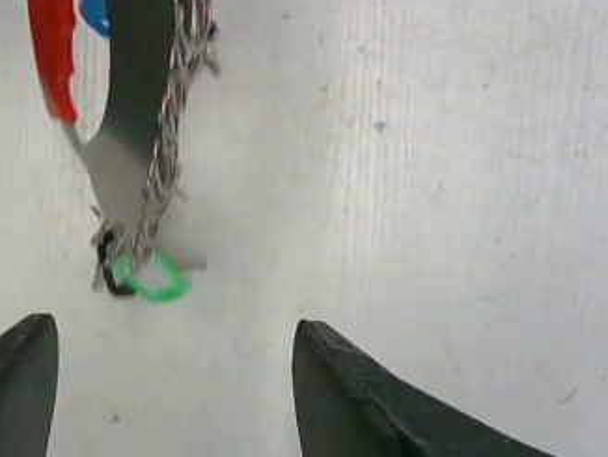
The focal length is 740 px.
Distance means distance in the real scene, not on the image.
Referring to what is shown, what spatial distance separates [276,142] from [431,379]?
0.135m

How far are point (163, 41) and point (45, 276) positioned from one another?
20.7 cm

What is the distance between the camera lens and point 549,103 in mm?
364

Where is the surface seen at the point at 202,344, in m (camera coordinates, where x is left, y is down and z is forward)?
(0.050, 0.056, 0.354)

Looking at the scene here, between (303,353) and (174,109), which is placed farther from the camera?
(174,109)

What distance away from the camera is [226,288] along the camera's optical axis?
35.5 cm

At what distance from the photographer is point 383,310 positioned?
359 mm

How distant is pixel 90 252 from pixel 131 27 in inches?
7.27

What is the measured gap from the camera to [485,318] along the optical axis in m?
0.362

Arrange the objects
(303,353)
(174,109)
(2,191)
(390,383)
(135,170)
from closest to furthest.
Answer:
(390,383) < (303,353) < (174,109) < (135,170) < (2,191)

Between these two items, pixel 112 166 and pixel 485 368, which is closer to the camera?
pixel 112 166

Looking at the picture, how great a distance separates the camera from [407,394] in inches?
4.14

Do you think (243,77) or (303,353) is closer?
(303,353)

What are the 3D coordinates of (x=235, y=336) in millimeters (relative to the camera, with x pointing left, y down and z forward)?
(33, 52, 355)

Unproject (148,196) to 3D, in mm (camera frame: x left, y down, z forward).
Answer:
(49, -10, 226)

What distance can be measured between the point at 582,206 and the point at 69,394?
0.856 ft

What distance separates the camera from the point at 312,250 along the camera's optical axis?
0.357 m

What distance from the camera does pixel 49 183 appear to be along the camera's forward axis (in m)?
0.351

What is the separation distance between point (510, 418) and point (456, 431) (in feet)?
0.949

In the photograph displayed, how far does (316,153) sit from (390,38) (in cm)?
6.5

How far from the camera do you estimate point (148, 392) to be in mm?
353

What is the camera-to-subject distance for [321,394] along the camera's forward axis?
0.121 meters

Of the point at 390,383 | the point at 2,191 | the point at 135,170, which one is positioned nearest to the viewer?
the point at 390,383
